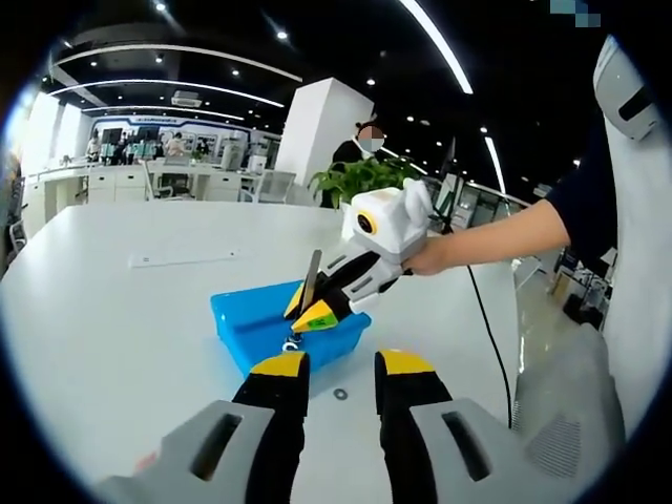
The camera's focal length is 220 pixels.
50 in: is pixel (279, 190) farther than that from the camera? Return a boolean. True
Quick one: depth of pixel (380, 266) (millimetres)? Roughly 237 mm.
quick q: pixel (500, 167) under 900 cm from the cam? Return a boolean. True
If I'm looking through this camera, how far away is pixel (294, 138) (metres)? Roughly 3.191 m.
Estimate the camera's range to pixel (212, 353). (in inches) Roughly 8.0 in.
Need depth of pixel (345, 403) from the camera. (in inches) Roughly 7.6 in.
